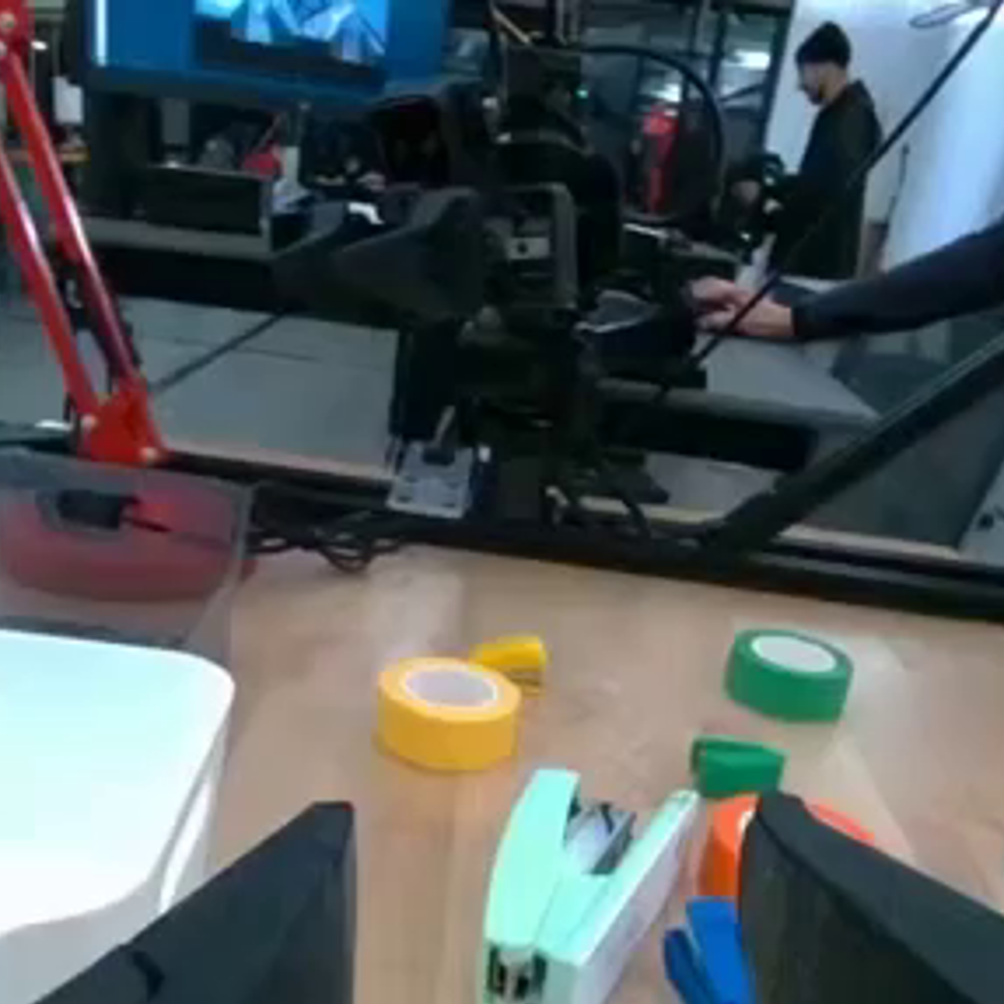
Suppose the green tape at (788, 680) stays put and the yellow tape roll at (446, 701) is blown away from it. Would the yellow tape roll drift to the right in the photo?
No

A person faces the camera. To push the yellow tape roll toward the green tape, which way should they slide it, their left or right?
Left

